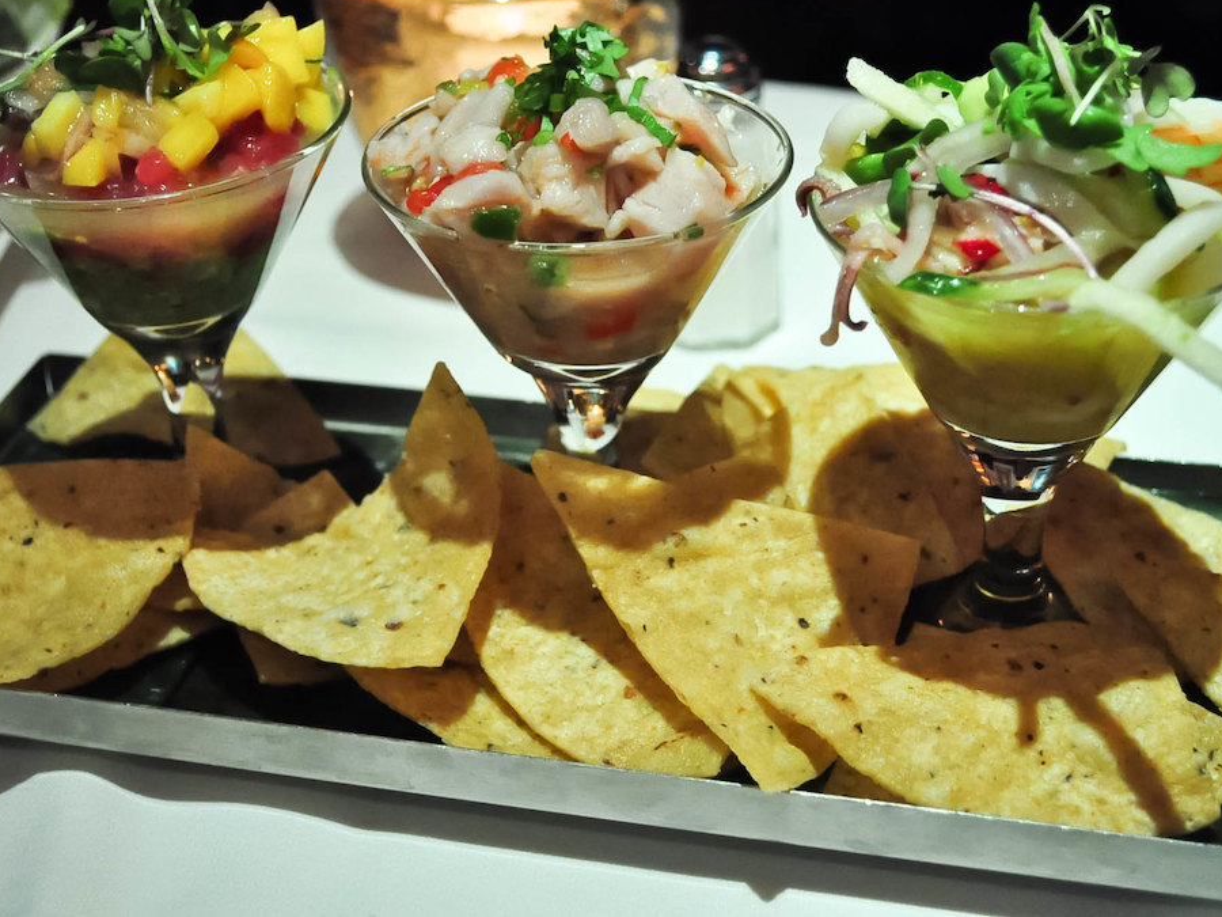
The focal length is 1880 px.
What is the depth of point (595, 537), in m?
0.365
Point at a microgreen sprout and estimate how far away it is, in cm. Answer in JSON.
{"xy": [141, 31], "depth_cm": 37.5}
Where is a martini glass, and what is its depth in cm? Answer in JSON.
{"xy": [1024, 413], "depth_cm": 33.7}
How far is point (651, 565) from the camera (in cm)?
36.4
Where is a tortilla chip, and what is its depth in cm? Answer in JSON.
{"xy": [1021, 727], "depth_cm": 33.9}
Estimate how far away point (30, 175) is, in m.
0.379
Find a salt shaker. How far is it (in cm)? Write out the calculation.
Location: (759, 242)
Endpoints: (724, 37), (743, 344)
Span in pixels = √((743 - 724)² + (344 - 37)²) = 308 px
Actual span ≈ 8.0 cm
Distance = focal length · actual span / span in pixels = 1880 · 8.0 / 308 = 48.8 cm
